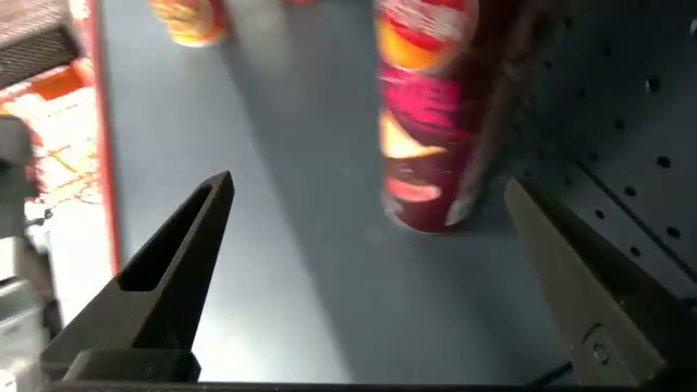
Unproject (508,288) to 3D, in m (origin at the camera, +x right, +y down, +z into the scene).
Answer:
(0.109, 0.062, 0.240)

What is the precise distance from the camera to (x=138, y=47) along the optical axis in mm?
424

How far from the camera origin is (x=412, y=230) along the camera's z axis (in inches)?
10.53

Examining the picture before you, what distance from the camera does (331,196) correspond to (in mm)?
290

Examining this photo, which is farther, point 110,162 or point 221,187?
point 110,162

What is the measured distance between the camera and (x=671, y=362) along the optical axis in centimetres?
6.3

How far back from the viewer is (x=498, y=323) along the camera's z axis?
23.0 cm

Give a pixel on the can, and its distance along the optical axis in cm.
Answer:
(436,131), 16.0 cm

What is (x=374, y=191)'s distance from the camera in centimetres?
28.8

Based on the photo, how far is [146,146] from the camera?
33.9 cm

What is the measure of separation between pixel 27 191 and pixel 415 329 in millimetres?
476

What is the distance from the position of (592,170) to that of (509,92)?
0.090m

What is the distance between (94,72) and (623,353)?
0.503m

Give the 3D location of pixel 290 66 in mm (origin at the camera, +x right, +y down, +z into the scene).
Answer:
(-60, -137, 378)

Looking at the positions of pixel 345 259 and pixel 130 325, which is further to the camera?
pixel 345 259

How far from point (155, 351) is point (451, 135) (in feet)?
0.451

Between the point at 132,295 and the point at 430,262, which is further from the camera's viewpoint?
the point at 430,262

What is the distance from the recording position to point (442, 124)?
156mm
